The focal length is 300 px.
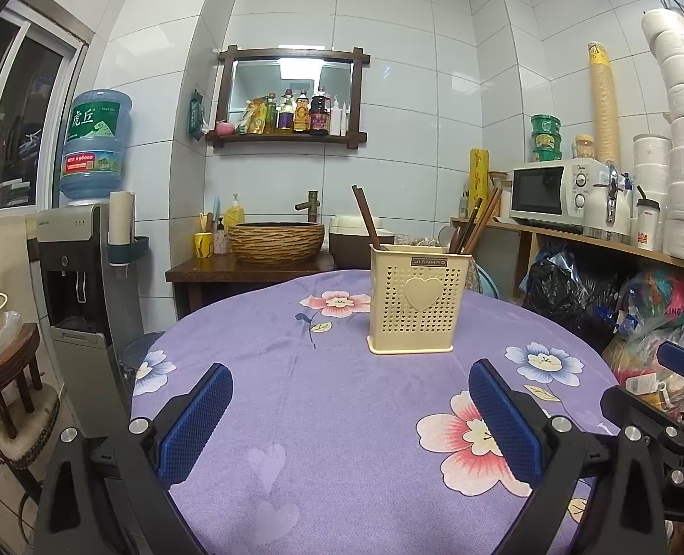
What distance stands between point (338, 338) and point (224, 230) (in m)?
0.94

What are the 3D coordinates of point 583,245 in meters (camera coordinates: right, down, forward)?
(0.790, -0.106, 0.721)

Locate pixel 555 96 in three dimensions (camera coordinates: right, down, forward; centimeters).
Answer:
(111.2, -96.0, 101.9)

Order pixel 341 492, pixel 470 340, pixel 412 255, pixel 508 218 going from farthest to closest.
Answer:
1. pixel 508 218
2. pixel 470 340
3. pixel 412 255
4. pixel 341 492

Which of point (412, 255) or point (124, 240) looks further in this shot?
point (124, 240)

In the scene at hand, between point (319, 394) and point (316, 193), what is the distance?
43.47 inches

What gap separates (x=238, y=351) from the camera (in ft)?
1.32

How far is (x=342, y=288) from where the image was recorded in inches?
28.86

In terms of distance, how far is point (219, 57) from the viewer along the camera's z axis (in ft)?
3.58

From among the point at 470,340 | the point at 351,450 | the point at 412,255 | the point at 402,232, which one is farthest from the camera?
the point at 402,232

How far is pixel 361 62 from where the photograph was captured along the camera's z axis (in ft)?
3.94

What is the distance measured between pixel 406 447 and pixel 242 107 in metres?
1.51

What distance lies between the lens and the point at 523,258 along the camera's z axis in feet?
3.78

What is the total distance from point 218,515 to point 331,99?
1.47 m

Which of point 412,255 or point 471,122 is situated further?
point 471,122

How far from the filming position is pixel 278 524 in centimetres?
15.1

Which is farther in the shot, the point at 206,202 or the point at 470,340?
the point at 206,202

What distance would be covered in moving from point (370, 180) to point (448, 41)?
105.9cm

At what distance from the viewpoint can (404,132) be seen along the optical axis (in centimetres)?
135.7

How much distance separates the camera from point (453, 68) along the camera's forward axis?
129.3cm

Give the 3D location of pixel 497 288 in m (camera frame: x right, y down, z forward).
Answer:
(0.791, 0.058, 1.350)

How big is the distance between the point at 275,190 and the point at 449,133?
0.97 metres

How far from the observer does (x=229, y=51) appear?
1.09 meters
